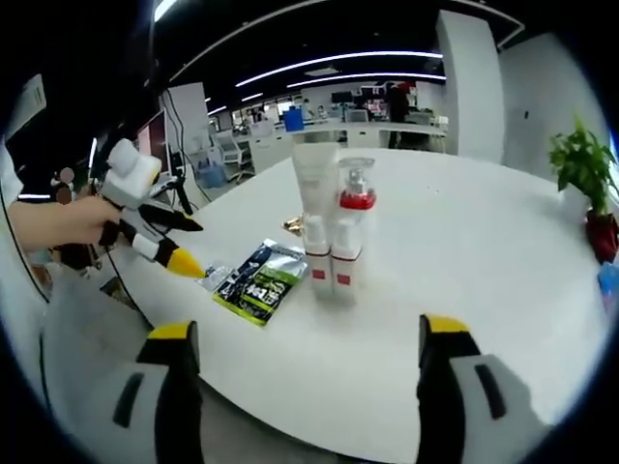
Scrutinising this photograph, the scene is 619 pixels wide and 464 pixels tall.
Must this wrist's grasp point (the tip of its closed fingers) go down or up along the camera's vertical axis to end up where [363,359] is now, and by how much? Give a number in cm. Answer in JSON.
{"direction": "down", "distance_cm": 8.1}

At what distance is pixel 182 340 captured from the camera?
0.07 m

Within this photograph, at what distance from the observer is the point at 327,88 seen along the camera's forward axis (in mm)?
4544

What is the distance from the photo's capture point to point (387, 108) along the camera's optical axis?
3245 mm

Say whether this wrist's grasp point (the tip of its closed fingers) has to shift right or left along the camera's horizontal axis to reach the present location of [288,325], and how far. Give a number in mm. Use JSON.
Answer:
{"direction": "left", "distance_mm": 35}

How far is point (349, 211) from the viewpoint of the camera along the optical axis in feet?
0.69

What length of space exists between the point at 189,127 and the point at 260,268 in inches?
179.90

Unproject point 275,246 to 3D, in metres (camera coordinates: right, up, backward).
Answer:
(-0.061, -0.028, -0.376)

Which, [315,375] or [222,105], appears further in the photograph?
[222,105]

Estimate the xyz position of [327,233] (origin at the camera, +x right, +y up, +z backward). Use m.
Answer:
(0.020, -0.003, -0.205)

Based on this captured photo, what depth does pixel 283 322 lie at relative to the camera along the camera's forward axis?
23.7 cm

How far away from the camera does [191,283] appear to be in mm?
317

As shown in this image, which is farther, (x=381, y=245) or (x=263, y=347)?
(x=381, y=245)

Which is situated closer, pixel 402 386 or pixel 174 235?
pixel 402 386

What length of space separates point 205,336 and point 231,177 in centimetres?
350.4

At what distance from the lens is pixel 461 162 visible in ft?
2.33

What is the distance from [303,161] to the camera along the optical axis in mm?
221

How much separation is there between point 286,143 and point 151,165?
2.63m

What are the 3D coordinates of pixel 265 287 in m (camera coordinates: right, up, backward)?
(-0.062, -0.084, -0.287)

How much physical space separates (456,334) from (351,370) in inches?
5.59

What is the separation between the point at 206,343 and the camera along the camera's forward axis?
21.4cm

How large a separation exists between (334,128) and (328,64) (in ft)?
10.38

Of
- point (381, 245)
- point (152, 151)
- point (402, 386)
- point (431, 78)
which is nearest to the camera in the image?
point (402, 386)

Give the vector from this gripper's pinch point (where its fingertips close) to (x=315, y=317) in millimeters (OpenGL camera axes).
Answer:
(-1, -53, -109)

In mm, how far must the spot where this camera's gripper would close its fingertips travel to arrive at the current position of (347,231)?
89

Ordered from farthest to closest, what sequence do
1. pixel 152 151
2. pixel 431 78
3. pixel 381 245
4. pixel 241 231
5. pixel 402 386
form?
1. pixel 431 78
2. pixel 152 151
3. pixel 241 231
4. pixel 381 245
5. pixel 402 386

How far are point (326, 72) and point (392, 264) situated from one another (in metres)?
5.67
